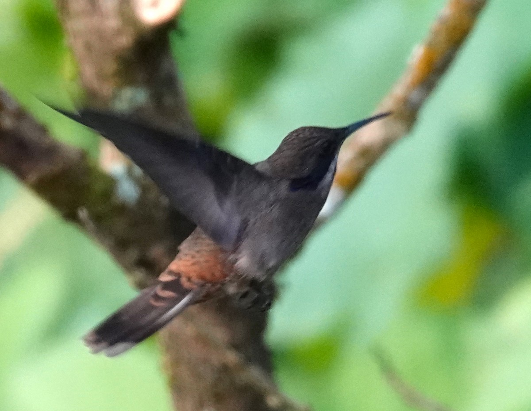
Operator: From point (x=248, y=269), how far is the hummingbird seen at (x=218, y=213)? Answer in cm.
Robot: 2.6
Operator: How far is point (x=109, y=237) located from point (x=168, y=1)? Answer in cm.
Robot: 7.2
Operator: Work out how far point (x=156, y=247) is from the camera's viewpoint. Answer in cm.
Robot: 31.0
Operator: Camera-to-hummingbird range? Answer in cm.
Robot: 27.6
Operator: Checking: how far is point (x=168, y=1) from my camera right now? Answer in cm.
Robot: 28.9
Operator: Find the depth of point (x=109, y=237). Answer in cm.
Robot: 29.2
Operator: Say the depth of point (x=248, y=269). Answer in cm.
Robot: 29.5
